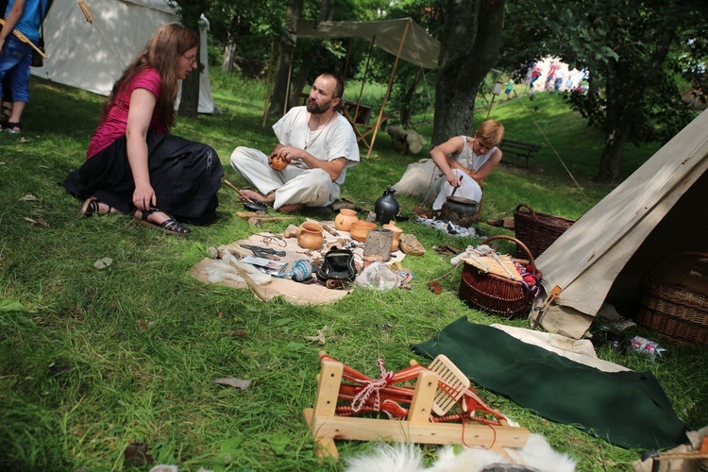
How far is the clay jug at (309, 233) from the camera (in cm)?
399.6
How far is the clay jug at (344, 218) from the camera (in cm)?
460.9
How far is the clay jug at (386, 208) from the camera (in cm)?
502.7
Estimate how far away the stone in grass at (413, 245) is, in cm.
444.1
